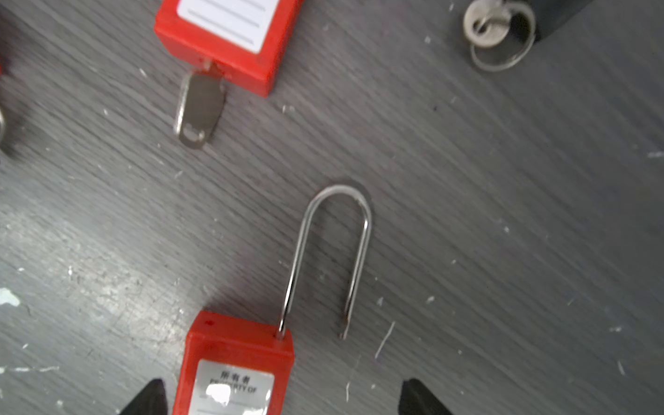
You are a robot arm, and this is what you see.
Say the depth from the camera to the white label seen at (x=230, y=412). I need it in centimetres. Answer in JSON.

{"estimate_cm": 10.9}

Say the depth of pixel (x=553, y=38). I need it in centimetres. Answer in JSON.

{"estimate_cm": 13.9}

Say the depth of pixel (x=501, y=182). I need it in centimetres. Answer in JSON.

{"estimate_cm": 14.1}

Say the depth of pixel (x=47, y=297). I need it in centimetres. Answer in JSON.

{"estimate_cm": 10.8}

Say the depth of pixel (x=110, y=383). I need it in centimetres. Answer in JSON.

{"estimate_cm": 11.6}

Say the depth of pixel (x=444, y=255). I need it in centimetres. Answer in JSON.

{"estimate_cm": 13.9}

